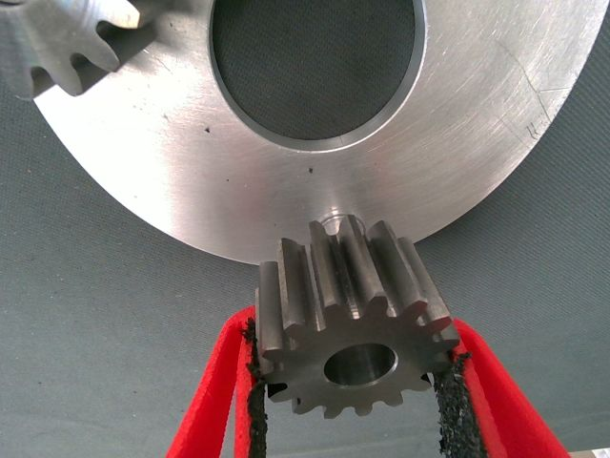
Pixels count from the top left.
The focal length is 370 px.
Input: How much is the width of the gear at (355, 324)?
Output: Around 3.6cm
